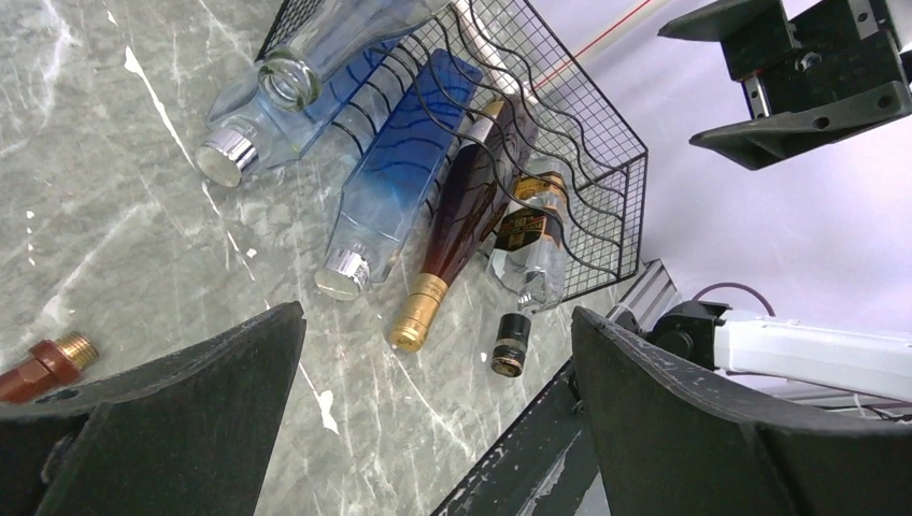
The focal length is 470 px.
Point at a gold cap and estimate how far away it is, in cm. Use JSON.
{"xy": [428, 290], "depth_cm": 39.2}
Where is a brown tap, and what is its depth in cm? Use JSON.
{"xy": [61, 357], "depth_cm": 24.3}
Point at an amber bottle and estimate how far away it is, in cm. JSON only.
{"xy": [473, 198], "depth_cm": 45.3}
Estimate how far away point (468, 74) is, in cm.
49.5
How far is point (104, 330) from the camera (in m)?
0.28
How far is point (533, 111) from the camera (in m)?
0.55
